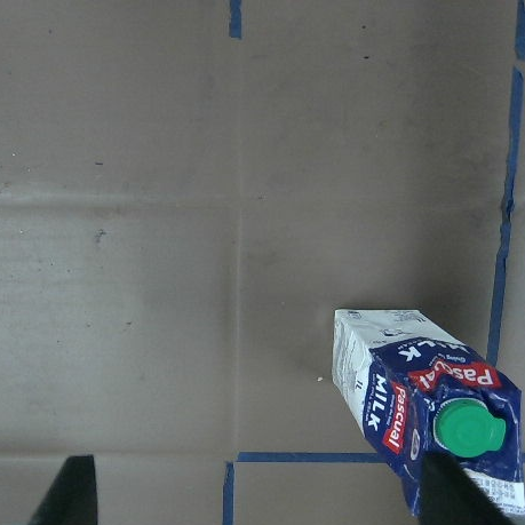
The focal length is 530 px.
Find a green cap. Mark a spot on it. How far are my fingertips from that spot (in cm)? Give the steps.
Where the fingertips would meet: pixel (254, 467), depth ≈ 16.0 cm
Green cap: pixel (466, 428), depth ≈ 28.7 cm
Forward = object depth − fingertip depth = 28.7 − 16.0 = 12.7 cm
Right of the fingertips ≈ 12.4 cm
Down from the fingertips ≈ 2.5 cm
Total distance = √(forward² + right² + down²) = √(12.7² + 12.4² + 2.5²) = 17.9 cm
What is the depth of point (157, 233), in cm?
45.5
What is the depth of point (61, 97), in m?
0.435
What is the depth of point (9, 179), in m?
0.447
